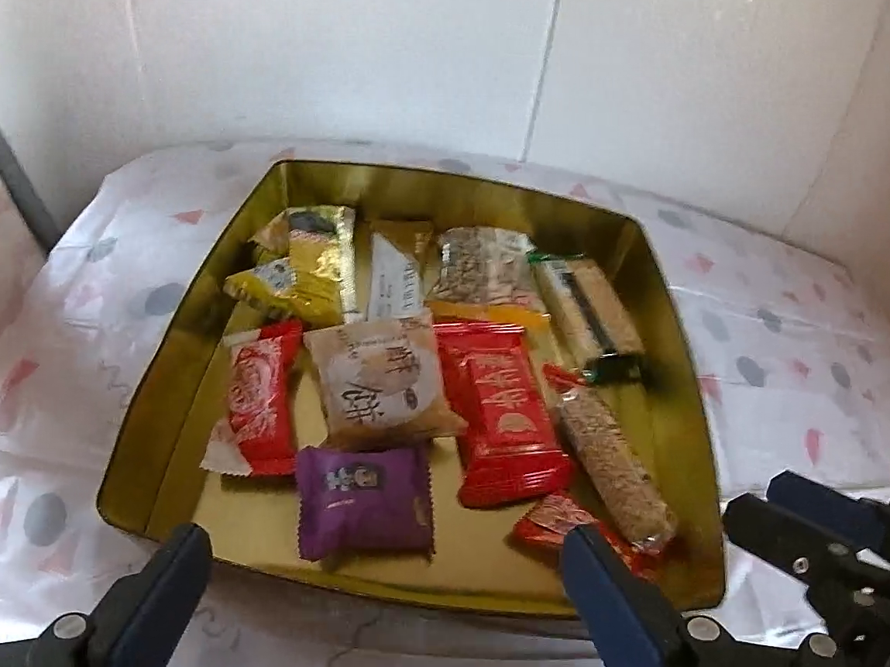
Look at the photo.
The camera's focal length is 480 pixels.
Edge to edge, the purple packet spans 2.3 in.
The direct distance between the gold tin tray at (692, 442) and the purple packet at (364, 502) works out to 6.9 in.
Along the camera's viewing axis, the gold tin tray is 8.5 in out.
